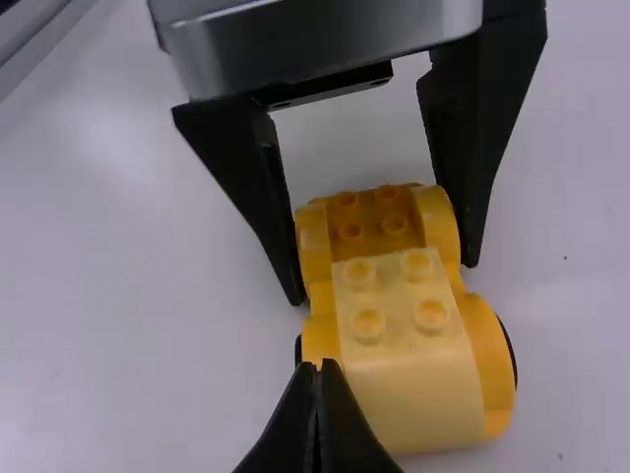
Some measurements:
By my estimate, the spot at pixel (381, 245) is 13.8 cm from the camera.
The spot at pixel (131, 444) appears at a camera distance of 12.7 cm.
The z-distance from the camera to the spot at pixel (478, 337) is 10.1 cm.
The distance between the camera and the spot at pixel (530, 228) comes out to 16.5 cm.
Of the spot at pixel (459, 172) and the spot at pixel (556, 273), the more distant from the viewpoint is the spot at pixel (556, 273).
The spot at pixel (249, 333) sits 14.8 cm from the camera.
